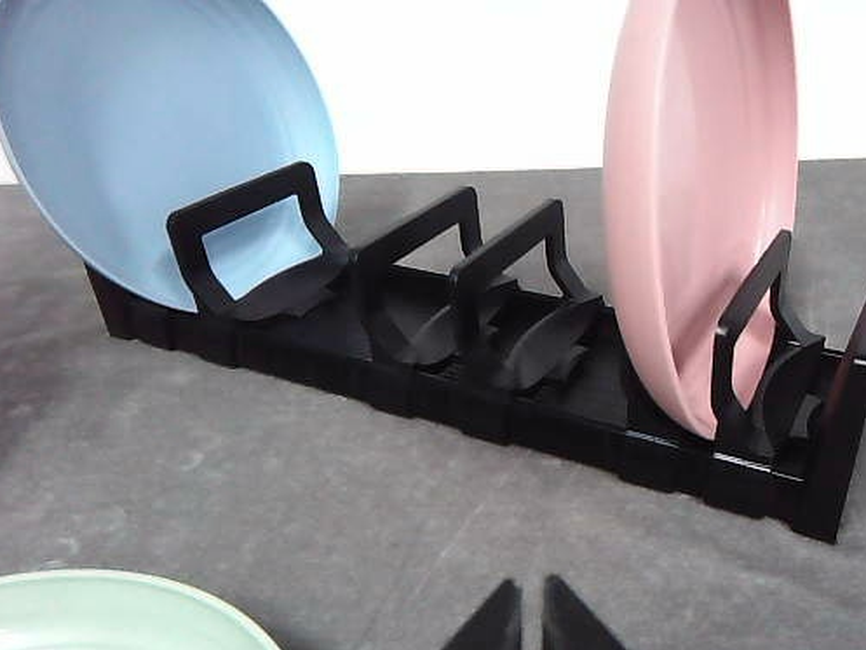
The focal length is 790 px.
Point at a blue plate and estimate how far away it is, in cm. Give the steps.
Pixel: (140, 150)
Opposite edges: (6, 155), (337, 155)
Span in the image = 337 − 6 = 331 px
Real span ≈ 18.9 cm
Depth = focal length × real span / span in the image = 790 × 18.9 / 331 = 45.1 cm
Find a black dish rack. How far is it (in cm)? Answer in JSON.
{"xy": [532, 375], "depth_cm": 36.8}
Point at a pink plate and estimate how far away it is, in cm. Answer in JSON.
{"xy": [697, 194], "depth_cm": 34.8}
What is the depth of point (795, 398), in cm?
34.7
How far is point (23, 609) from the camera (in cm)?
25.5
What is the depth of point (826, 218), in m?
0.57
